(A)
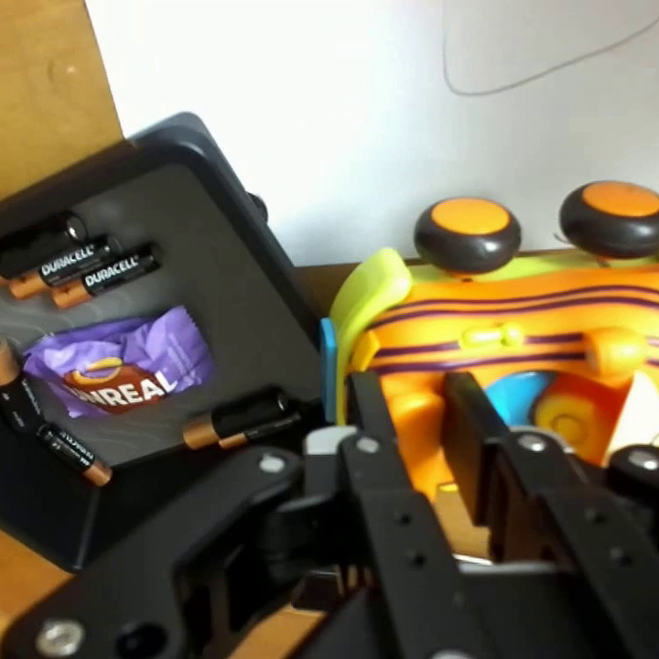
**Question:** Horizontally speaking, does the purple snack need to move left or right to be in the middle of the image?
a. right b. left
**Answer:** a

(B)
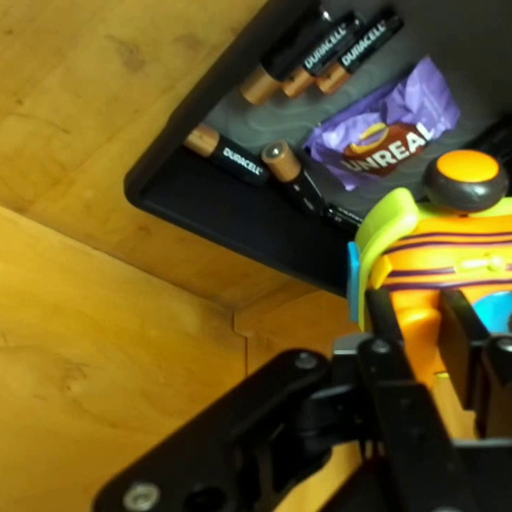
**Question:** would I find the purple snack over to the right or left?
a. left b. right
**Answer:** b

